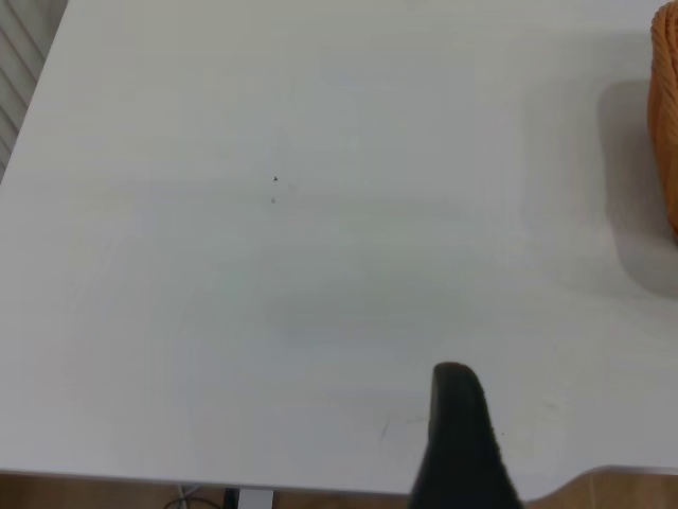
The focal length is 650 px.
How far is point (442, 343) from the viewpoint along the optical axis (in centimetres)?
44.3

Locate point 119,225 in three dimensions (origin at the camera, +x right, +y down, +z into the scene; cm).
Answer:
(-17.0, -2.8, 48.9)

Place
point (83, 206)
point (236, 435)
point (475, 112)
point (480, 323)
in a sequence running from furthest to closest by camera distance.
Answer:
point (475, 112), point (83, 206), point (480, 323), point (236, 435)

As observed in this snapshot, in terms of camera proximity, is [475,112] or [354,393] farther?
[475,112]

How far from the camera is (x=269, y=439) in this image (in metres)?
0.41

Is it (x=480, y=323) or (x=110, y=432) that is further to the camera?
(x=480, y=323)

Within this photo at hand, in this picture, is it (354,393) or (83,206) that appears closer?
(354,393)

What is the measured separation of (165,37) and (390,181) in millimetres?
245

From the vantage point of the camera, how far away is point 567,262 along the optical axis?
1.552 feet

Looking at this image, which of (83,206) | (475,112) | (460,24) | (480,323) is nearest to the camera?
(480,323)

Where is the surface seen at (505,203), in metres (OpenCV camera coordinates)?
(0.122, -0.045, 0.498)

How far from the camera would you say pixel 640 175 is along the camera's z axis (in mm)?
510

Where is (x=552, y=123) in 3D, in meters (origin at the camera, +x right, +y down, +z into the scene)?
(0.168, -0.113, 0.533)

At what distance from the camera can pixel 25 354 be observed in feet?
1.46

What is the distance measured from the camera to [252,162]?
51.5cm

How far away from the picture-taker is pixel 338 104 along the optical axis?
1.780 ft

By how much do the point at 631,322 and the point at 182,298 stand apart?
0.31 metres

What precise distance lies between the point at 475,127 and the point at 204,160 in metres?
0.22

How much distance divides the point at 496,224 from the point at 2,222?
0.37 m

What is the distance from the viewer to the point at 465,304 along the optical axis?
45.7cm

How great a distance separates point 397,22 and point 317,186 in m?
0.19

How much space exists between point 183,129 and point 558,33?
33.7 cm

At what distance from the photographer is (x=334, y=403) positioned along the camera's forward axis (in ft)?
1.39
